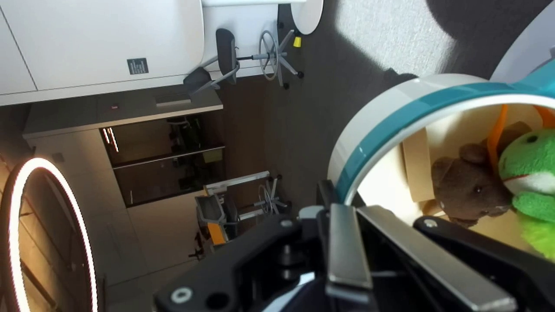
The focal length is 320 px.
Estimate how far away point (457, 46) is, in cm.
169.9
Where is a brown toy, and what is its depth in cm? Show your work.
Pixel: (473, 195)
Opposite edges: (454, 158), (483, 216)
Size in pixels = √((483 - 454)² + (216 - 158)²) = 65 px
Real size ≈ 3.7 cm
Distance from the camera = focal length × real size / size in pixels = 320 × 3.7 / 65 = 18.2 cm
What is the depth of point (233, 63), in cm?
316.8
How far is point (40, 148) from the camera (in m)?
5.957
